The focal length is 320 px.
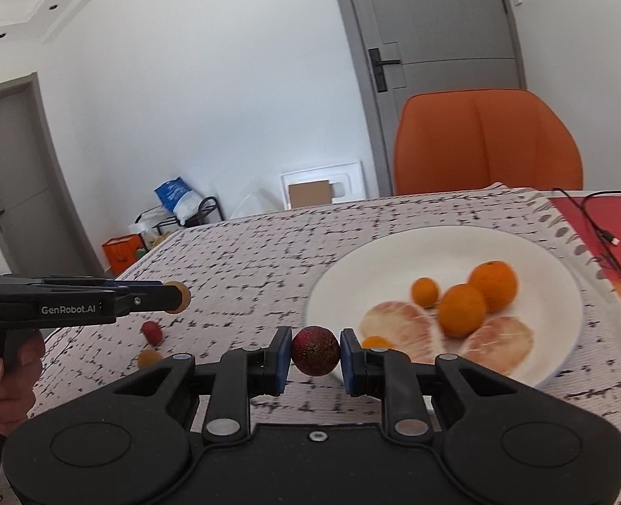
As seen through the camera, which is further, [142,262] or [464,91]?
[464,91]

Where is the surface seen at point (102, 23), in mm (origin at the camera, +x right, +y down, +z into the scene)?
(-1528, -1681, 1510)

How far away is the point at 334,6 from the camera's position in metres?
1.281

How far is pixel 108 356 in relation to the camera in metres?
0.292

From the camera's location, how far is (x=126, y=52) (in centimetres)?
161.3

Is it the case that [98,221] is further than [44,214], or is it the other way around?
[98,221]

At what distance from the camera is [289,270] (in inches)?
14.25

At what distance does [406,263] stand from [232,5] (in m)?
1.852

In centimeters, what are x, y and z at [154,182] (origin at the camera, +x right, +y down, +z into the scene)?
(-111.1, -49.9, 206.1)

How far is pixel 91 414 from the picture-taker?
0.051 meters

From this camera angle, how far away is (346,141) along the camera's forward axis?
1635 mm

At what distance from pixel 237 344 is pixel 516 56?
5.784 feet

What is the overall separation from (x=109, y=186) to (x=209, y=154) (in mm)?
1030

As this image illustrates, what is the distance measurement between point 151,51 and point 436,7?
1704 mm

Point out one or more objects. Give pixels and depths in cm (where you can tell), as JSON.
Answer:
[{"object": "small yellow fruit", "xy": [149, 357]}, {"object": "plate", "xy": [567, 284], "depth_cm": 17.5}, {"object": "small red fruit", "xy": [153, 331], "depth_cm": 29.3}, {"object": "dark red fruit", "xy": [314, 349], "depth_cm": 12.1}]

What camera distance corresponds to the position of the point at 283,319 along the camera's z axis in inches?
11.41

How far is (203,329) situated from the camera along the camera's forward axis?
0.304 meters

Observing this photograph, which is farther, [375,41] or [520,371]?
[375,41]
